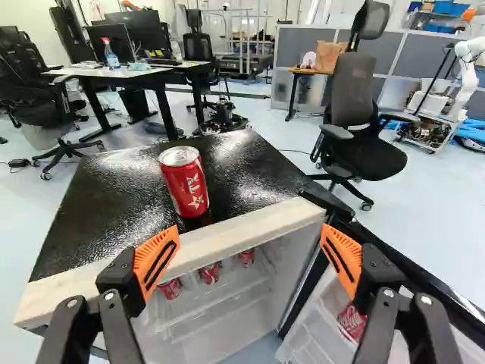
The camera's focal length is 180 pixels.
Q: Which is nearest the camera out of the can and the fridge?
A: the can
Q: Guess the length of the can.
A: 0.114 meters
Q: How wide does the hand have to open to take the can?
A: 0.055 meters
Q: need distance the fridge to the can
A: 0.181 meters
